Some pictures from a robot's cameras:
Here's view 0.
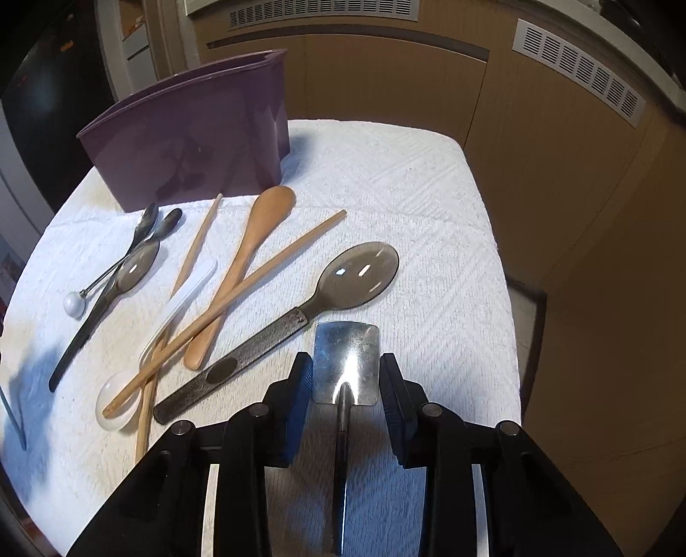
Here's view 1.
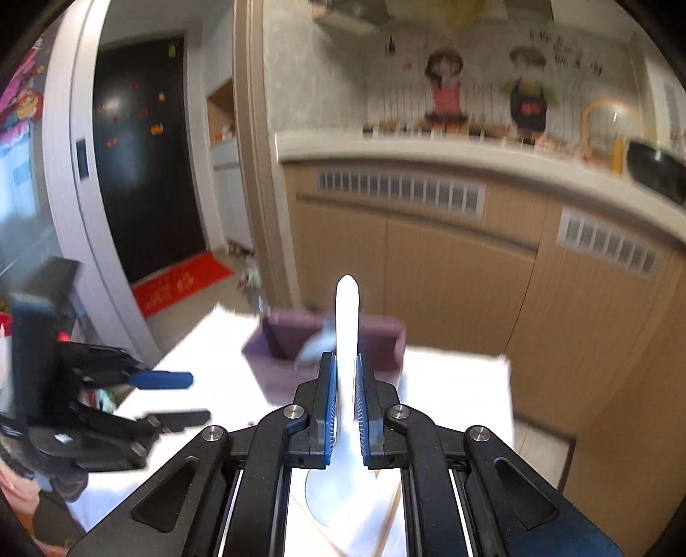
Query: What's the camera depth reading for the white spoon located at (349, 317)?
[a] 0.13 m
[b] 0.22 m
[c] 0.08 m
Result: a
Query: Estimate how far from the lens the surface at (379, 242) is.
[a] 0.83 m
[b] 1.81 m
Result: a
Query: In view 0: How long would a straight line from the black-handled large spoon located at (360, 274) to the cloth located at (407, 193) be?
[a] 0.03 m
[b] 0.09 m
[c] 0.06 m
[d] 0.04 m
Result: b
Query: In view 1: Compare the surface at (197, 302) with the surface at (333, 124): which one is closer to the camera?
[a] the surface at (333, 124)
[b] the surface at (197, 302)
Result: a
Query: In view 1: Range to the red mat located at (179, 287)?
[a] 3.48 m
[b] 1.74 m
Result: b
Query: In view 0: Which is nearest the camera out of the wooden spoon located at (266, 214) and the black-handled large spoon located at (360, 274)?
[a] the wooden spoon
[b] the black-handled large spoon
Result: b
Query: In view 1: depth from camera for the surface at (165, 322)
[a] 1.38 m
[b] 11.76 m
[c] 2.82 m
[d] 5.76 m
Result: a
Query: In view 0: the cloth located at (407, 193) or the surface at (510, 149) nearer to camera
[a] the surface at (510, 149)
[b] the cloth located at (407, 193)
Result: b
